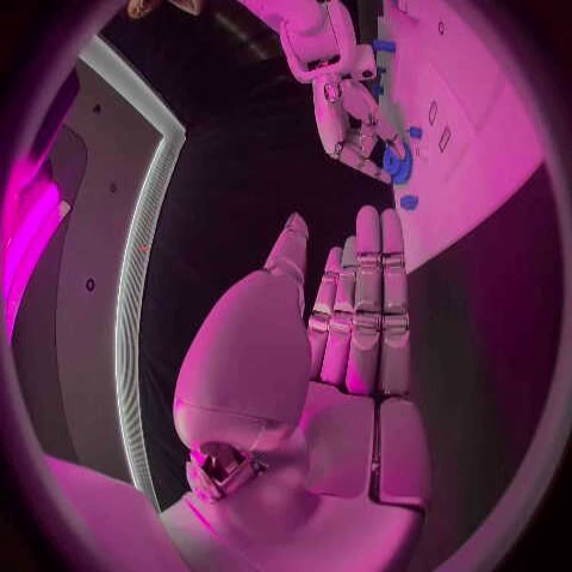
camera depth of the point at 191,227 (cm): 107.9
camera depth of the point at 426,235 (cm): 16.8
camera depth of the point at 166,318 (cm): 105.1
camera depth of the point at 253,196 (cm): 87.5
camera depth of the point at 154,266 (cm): 123.8
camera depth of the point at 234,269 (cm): 84.9
